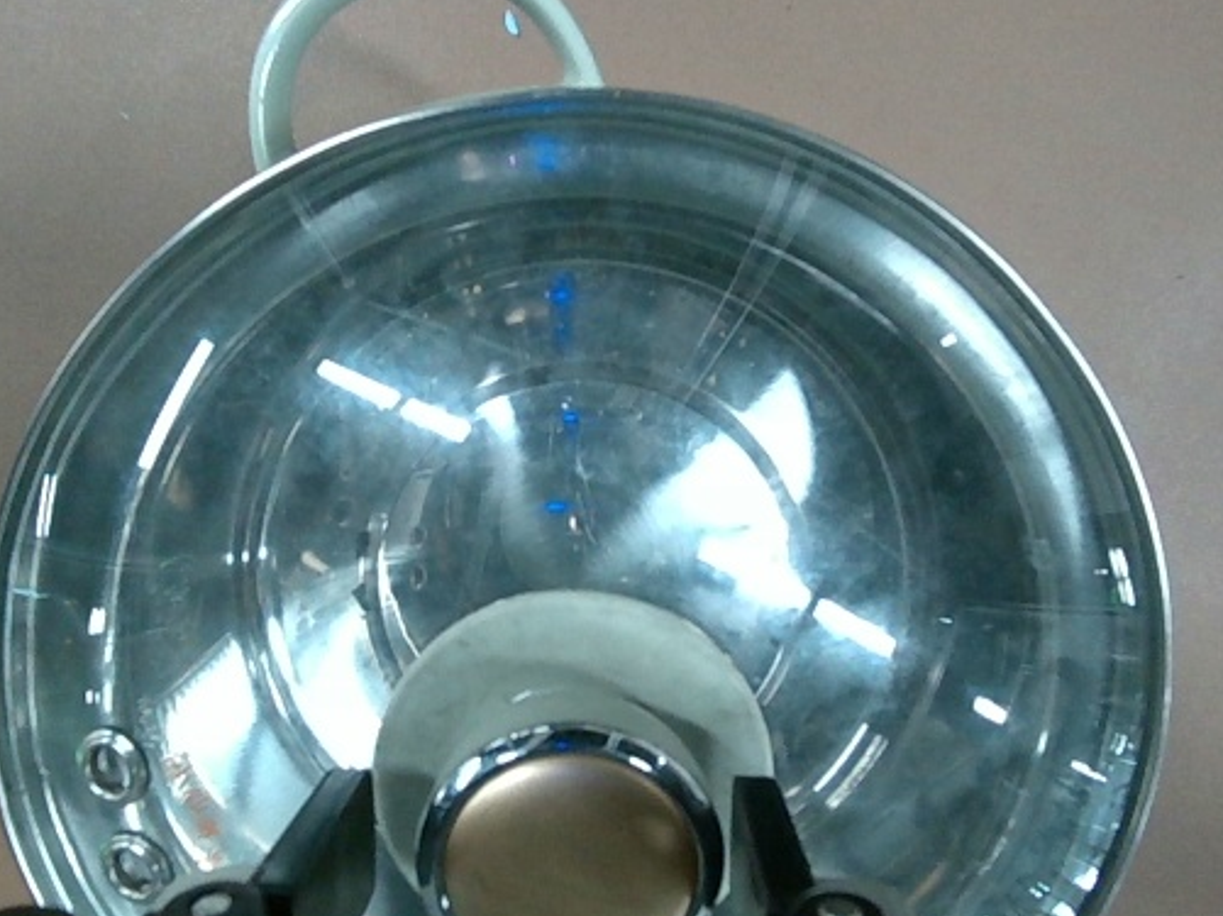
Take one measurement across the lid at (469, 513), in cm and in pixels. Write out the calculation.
Actual size ≈ 21.9 cm
Opposite edges: (3, 507), (1150, 524)
Size in the image = √((1150 − 3)² + (524 − 507)²) = 1147 px
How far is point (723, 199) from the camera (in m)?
0.181
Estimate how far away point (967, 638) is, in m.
0.209
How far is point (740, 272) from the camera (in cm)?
19.3
